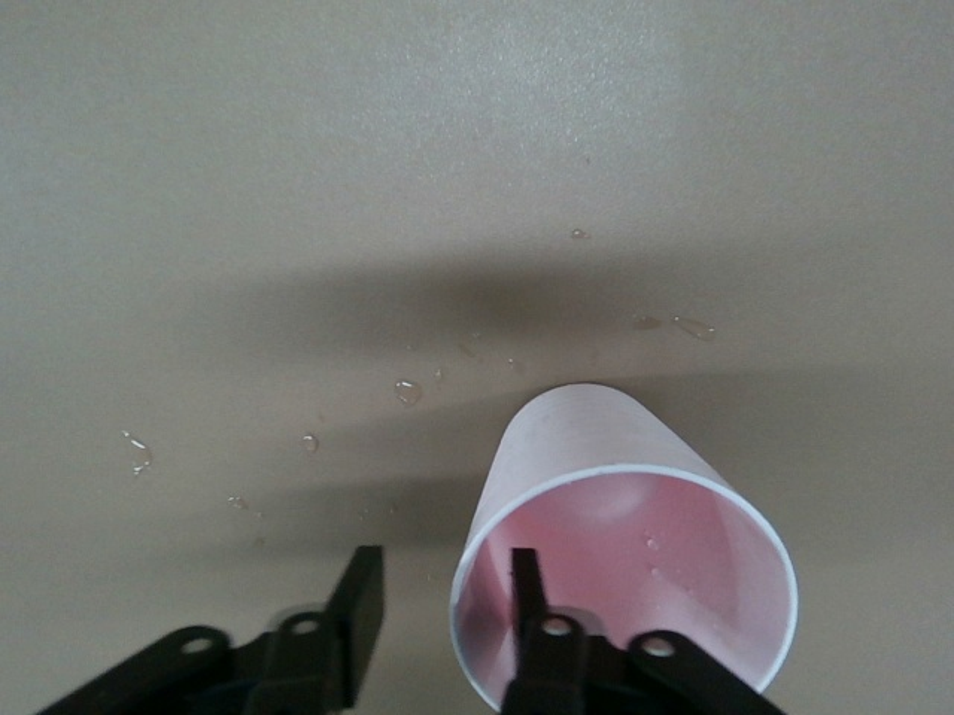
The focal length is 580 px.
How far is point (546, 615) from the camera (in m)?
0.12
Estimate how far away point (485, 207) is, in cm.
18.3
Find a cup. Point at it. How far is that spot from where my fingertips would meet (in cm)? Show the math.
Where the fingertips would meet: at (445, 582), depth: about 16.4 cm
Cup: at (647, 544), depth: about 19.1 cm
Forward = object depth - fingertip depth = 19.1 - 16.4 = 2.7 cm
Right of the fingertips: about 6.5 cm
Down from the fingertips: about -0.2 cm
Straight-line distance = sqrt(forward^2 + right^2 + down^2) = sqrt(2.7^2 + 6.5^2 + (-0.2)^2) = 7.0 cm
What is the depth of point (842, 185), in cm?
17.8
